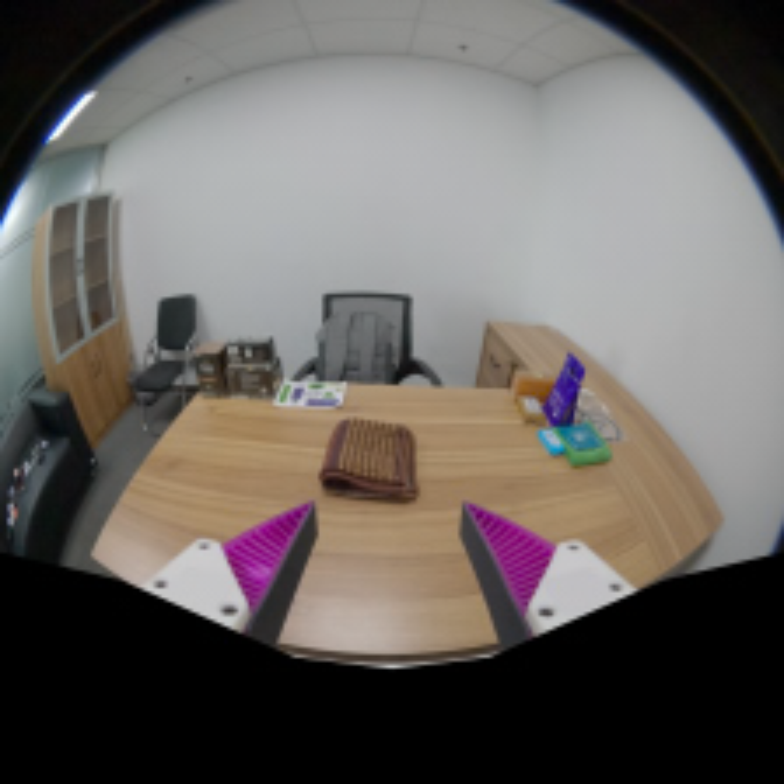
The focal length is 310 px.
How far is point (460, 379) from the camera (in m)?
2.150
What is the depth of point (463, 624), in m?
0.332
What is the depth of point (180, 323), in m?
1.689
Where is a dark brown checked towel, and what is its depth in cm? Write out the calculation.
Position in the image: (365, 460)
Opposite edges: (327, 460), (414, 460)
Span in the image = 414 − 327 = 87 px
Real span ≈ 17.4 cm
Distance = focal length × real span ÷ span in the image = 310 × 17.4 ÷ 87 = 62.0 cm
